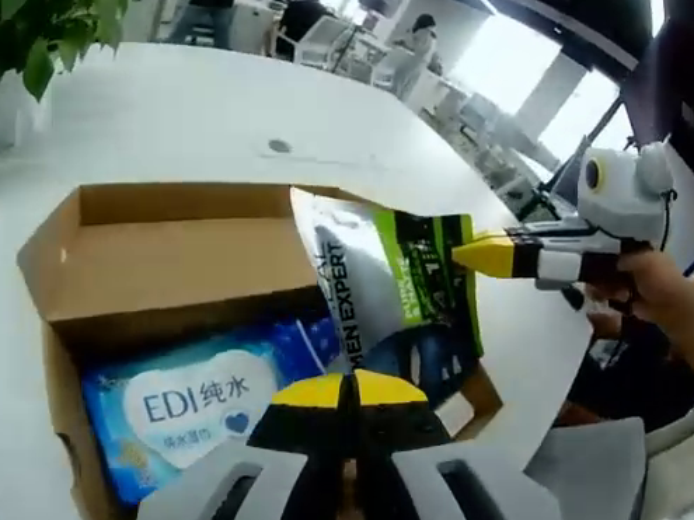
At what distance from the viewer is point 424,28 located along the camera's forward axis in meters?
2.68

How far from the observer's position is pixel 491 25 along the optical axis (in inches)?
147.37

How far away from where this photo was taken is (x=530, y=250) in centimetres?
17.5

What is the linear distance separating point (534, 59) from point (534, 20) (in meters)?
0.75

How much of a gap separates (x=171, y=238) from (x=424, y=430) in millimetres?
240

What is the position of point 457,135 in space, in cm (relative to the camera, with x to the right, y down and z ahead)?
(181.4, -201.7, 430.3)

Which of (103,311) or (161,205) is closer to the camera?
(103,311)

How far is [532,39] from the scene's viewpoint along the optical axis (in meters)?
3.30

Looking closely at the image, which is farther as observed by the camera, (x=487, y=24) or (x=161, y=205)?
(x=487, y=24)

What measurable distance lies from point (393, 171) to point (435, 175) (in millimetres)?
158

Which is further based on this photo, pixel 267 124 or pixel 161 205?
pixel 267 124

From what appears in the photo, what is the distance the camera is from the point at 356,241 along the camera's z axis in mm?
160

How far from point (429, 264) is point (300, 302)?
0.10 m

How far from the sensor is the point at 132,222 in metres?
0.23

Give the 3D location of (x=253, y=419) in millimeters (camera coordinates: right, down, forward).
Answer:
(-61, 104, 166)

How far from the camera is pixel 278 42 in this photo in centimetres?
208.5

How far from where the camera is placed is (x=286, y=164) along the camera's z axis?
440mm
